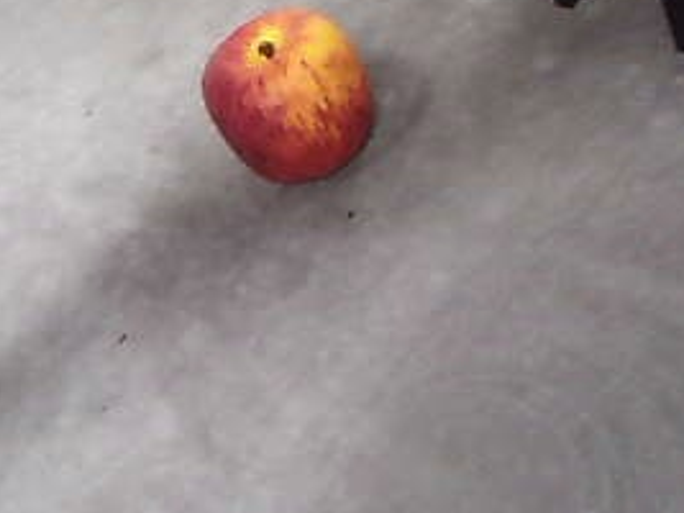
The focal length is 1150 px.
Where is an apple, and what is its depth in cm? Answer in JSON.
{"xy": [283, 85], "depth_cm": 49.0}
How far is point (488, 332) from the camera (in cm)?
43.8
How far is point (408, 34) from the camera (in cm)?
55.7
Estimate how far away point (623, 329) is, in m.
0.409
